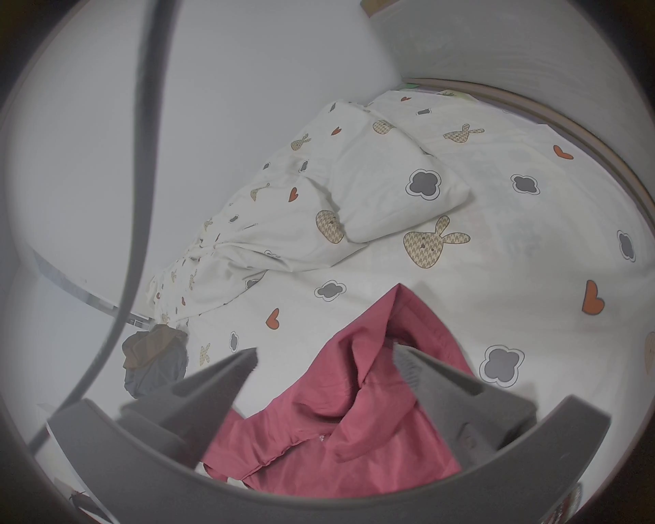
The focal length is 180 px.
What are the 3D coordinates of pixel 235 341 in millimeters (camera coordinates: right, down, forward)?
(-208, 182, 357)

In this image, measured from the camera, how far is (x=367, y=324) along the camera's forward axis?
0.469ft

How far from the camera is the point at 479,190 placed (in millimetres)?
198

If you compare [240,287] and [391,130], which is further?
[240,287]

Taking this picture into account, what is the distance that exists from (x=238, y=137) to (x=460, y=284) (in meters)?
0.860

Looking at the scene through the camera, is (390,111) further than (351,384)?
Yes

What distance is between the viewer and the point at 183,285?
26.01 inches

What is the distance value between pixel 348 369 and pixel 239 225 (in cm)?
55.7

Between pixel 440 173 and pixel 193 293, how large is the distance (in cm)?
74.6

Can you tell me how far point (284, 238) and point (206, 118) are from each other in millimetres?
704

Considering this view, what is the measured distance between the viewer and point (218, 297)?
46.6cm

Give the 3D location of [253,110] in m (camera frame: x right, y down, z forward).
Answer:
(-0.289, -0.595, 0.531)

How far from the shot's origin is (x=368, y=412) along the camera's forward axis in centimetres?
10.6

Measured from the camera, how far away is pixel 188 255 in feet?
2.405

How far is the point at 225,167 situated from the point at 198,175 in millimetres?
144

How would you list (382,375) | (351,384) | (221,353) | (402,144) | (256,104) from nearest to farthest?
(382,375)
(351,384)
(402,144)
(221,353)
(256,104)

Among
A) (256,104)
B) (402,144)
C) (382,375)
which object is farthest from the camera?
(256,104)

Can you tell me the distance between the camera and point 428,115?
0.338 m

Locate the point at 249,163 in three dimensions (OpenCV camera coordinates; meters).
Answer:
(-0.342, -0.436, 0.681)

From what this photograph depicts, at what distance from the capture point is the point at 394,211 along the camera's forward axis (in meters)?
0.215

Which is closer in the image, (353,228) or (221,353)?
(353,228)

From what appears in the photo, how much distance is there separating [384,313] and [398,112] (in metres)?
0.600

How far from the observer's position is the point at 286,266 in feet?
1.060
